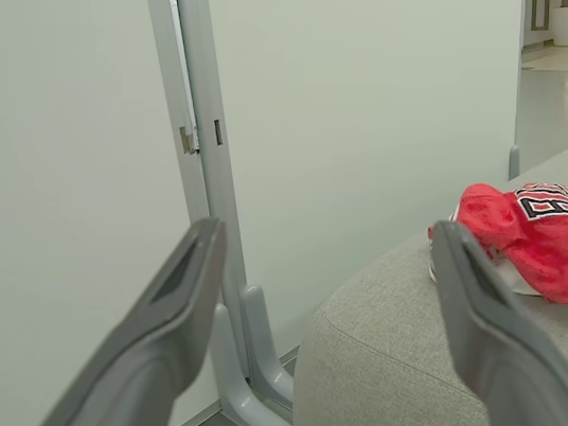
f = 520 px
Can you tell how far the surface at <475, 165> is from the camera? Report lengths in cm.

123.3 centimeters

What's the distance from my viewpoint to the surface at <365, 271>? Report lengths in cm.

59.6 centimeters

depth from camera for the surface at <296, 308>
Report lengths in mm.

885 millimeters

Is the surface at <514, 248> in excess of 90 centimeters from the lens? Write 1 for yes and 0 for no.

0

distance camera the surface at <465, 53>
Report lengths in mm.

1100 millimeters

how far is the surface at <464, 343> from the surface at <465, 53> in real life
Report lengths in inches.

44.8 inches

